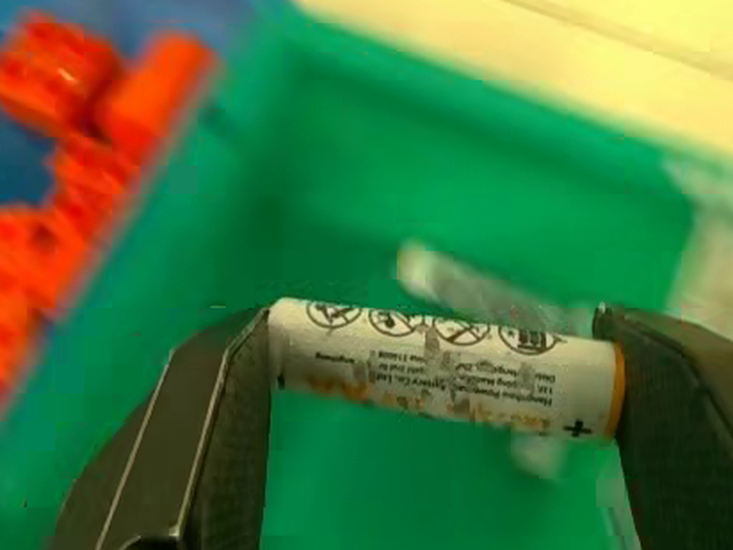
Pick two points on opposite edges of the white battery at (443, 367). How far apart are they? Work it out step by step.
True size ≈ 1.3 cm
Edge pixels: (436, 417), (450, 320)
Size in the image = √((450 − 436)² + (417 − 320)²) = 98 px
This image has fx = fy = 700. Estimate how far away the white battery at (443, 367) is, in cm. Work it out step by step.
Depth = focal length × true size ÷ size in the image = 700 × 1.3 ÷ 98 = 9.3 cm
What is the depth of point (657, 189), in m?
0.14
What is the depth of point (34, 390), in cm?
12.2
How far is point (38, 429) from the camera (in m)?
0.12
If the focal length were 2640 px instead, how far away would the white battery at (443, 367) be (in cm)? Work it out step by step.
Depth = focal length × true size ÷ size in the image = 2640 × 1.3 ÷ 98 = 35.0 cm
